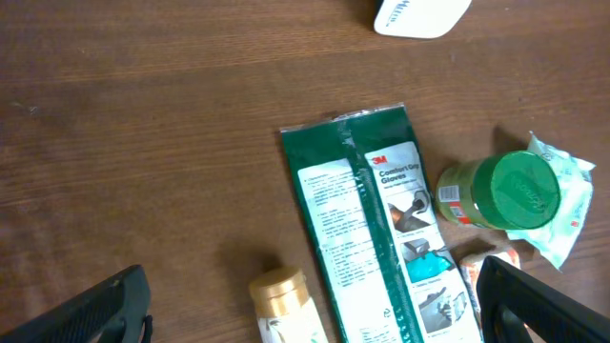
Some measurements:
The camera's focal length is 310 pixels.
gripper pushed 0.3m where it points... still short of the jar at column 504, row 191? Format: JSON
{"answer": false}
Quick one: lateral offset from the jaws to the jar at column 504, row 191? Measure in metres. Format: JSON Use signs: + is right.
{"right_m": 0.163}
